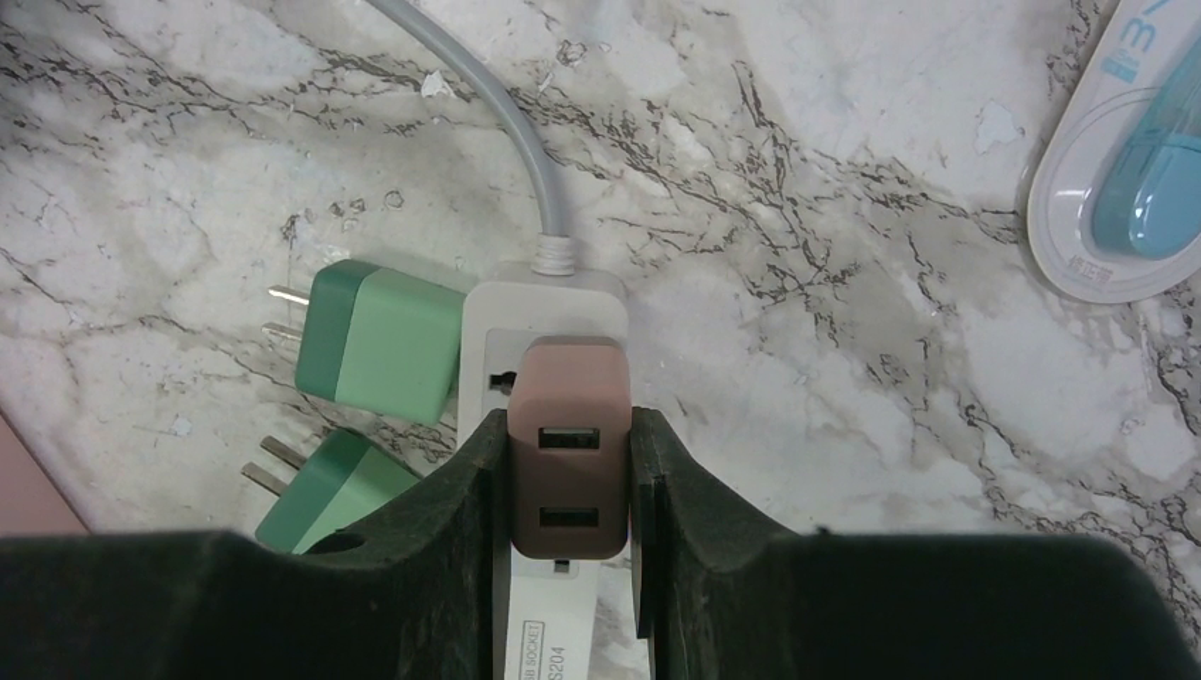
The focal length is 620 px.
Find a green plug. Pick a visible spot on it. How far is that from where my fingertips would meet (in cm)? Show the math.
Where the fingertips would meet: at (576, 420), depth ~ 14.9 cm
Green plug: at (377, 364), depth ~ 18.3 cm
Forward = object depth - fingertip depth = 18.3 - 14.9 = 3.4 cm
Right of the fingertips ~ -6.1 cm
Down from the fingertips ~ -1.2 cm
Total distance = sqrt(forward**2 + right**2 + down**2) = sqrt(3.4**2 + (-6.1)**2 + (-1.2)**2) = 7.1 cm
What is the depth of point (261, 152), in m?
0.19
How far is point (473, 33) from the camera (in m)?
0.18
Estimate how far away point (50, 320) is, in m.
0.20
